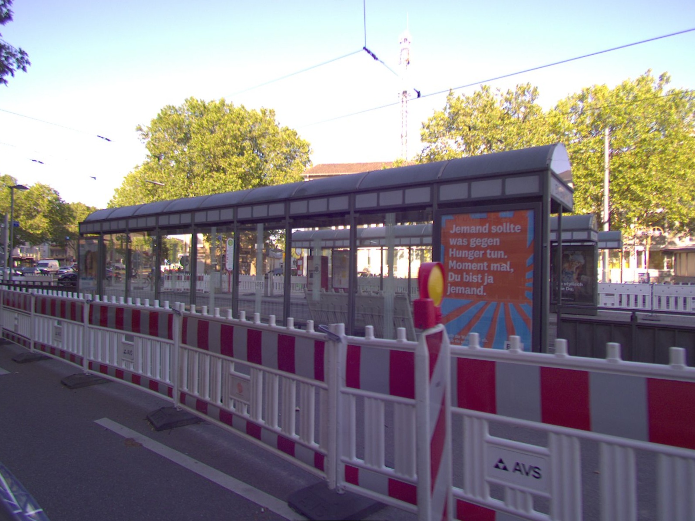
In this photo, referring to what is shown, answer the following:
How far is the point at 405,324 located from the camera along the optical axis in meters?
6.45

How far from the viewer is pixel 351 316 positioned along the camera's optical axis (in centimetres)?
720

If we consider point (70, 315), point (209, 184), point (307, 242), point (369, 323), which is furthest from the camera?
point (209, 184)

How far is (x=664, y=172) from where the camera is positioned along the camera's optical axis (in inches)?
1234

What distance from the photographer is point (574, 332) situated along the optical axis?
4.81 metres

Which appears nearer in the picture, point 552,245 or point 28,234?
point 552,245

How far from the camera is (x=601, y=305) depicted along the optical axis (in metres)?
4.61

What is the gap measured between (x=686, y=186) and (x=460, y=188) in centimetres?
4383

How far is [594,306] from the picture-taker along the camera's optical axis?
464 centimetres

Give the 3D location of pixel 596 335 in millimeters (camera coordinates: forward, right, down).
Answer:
(4692, 2676, 788)

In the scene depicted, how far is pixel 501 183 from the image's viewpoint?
5.32 meters

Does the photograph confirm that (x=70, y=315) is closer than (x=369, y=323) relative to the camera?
Yes

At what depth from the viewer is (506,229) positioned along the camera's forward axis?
5207 mm

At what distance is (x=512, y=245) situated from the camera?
5157 mm

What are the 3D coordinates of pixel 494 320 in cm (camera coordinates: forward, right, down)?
(523, 176, 70)

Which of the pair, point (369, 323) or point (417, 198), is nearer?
point (417, 198)

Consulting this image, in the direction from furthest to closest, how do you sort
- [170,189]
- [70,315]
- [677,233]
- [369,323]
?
[170,189]
[677,233]
[369,323]
[70,315]

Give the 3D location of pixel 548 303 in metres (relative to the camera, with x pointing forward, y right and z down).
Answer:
(4.86, 2.24, 0.47)

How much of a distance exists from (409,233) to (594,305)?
1119 centimetres

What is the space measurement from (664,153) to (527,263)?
115 feet

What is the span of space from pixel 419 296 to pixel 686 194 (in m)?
28.8

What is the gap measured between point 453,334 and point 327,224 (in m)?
4.28

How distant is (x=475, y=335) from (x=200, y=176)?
152 ft
